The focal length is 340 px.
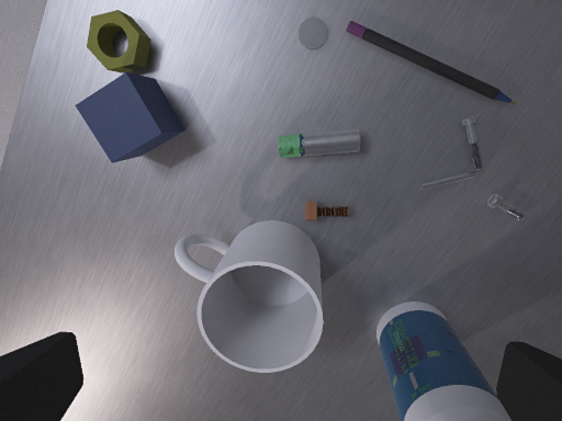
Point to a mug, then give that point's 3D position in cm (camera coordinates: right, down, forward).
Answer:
(259, 297), at (-2.1, 8.4, 33.0)

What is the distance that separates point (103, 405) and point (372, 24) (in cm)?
47.4

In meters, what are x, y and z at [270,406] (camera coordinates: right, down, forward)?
(-0.011, 0.212, 0.370)

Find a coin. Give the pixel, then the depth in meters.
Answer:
(313, 33), 0.265 meters

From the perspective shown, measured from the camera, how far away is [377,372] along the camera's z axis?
346 mm

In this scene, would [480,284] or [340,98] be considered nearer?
[340,98]

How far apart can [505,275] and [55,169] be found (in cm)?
42.3

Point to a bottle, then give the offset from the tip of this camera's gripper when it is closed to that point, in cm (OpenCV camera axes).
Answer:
[433,368], offset (10.5, 7.5, 15.9)

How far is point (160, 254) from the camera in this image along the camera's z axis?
331mm

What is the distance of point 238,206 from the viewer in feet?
1.020

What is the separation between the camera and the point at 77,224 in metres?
0.330

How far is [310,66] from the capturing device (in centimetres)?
27.3

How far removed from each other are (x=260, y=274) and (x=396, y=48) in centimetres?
22.2

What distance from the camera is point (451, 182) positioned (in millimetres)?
285

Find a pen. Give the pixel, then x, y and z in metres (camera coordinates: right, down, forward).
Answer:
(426, 61), at (0.110, -0.113, 0.258)

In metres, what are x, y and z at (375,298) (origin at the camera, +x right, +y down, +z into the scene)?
(0.090, 0.084, 0.324)

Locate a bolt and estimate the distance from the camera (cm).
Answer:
(324,212), 29.3 cm

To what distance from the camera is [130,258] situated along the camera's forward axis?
1.100ft

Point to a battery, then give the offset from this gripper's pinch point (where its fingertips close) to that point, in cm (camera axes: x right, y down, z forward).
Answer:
(319, 144), offset (3.0, -8.9, 19.1)

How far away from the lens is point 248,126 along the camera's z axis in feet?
0.953

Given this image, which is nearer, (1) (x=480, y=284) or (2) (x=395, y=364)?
(2) (x=395, y=364)

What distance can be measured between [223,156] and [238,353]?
0.534 feet
